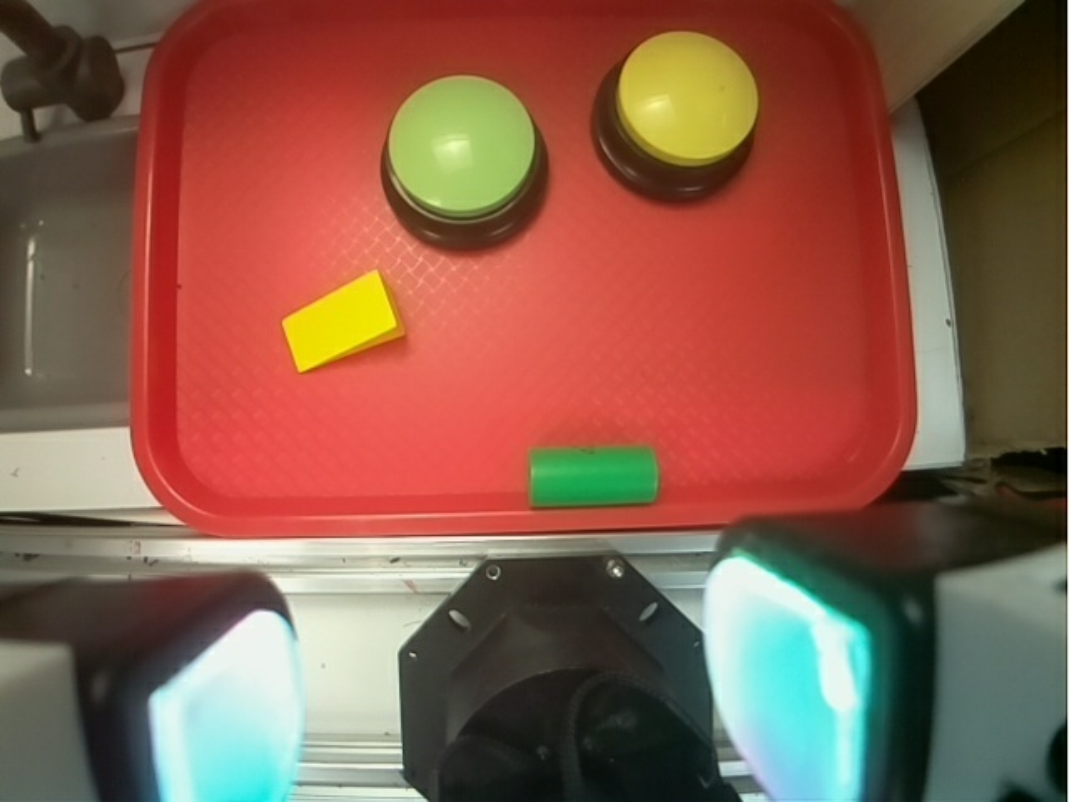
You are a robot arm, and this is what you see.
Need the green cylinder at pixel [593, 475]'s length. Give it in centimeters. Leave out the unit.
6.2
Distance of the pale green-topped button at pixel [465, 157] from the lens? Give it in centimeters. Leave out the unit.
25.8
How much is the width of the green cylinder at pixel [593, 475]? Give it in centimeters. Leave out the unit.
2.9
